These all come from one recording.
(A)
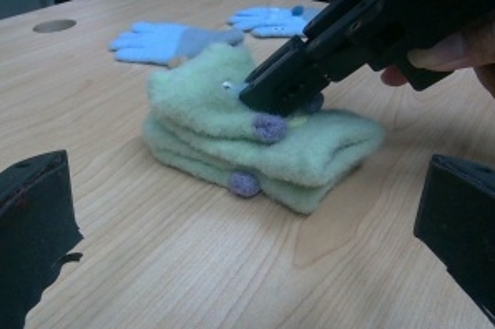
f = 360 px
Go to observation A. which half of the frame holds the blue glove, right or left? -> Left.
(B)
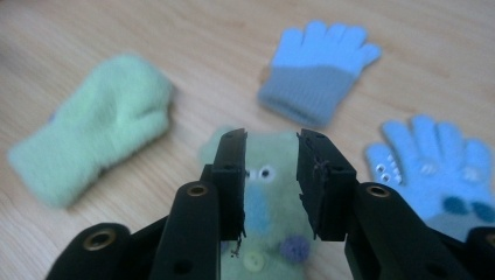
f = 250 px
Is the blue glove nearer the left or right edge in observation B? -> Right.
